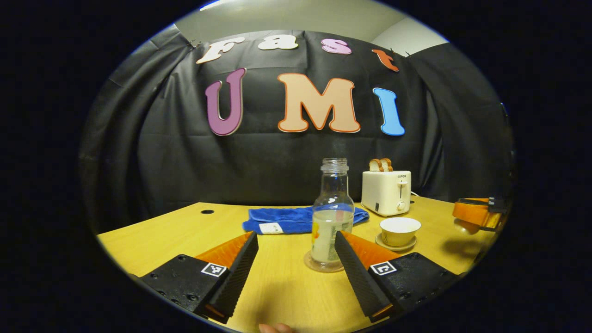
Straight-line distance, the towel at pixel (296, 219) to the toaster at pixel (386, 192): 283 millimeters.
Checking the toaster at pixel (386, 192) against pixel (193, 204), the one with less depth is the toaster at pixel (386, 192).
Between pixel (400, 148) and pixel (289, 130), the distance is 559 millimeters.
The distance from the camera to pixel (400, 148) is 609 millimeters.
